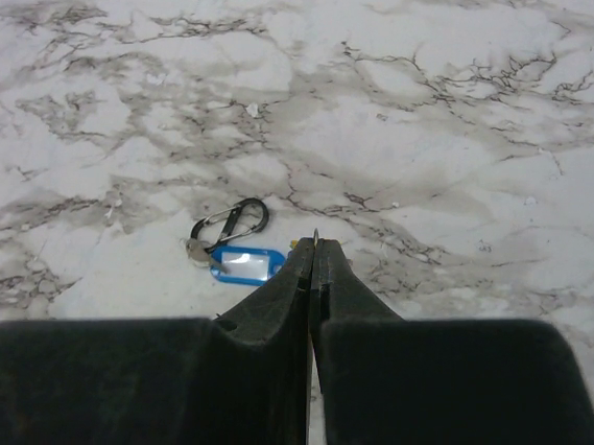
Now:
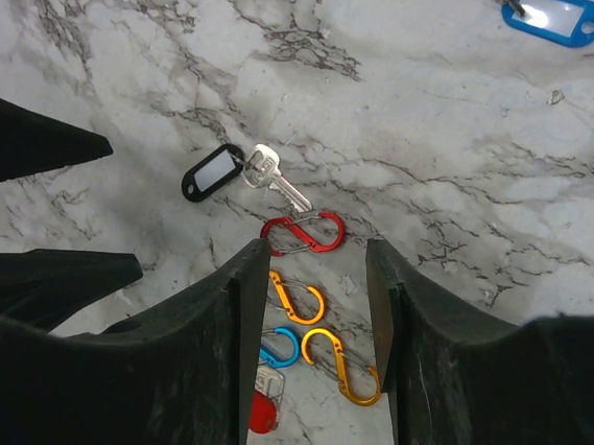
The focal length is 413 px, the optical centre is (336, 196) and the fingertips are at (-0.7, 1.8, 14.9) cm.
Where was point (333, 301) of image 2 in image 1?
out of view
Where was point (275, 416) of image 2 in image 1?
out of view
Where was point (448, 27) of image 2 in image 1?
[171, 295]
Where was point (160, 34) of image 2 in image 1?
out of view
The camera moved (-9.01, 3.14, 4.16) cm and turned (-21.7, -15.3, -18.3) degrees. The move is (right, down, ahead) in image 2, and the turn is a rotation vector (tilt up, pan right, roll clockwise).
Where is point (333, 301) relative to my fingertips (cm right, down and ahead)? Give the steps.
Match in image 1: out of view, so can't triangulate
Estimated depth ≈ 23.0 cm
Right of the camera = (x - centre x) × depth / focal length = (333 - 336) × 23.0 / 413 = -0.2 cm
Down from the camera = (y - centre y) × depth / focal length = (301 - 196) × 23.0 / 413 = 5.8 cm
Offset = (right, down, depth) - fingertips = (-0.2, 5.8, 23.0) - (-0.7, 1.8, 14.9) = (0.5, 4.0, 8.1) cm
Is that point where the fingertips would close? no
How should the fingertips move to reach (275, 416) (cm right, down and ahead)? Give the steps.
Match in image 1: out of view, so can't triangulate
Estimated depth ≈ 23.4 cm
Right of the camera = (x - centre x) × depth / focal length = (275 - 336) × 23.4 / 413 = -3.5 cm
Down from the camera = (y - centre y) × depth / focal length = (416 - 196) × 23.4 / 413 = 12.5 cm
Offset = (right, down, depth) - fingertips = (-3.5, 12.5, 23.4) - (-0.7, 1.8, 14.9) = (-2.8, 10.7, 8.5) cm
Is that point where the fingertips would close? no
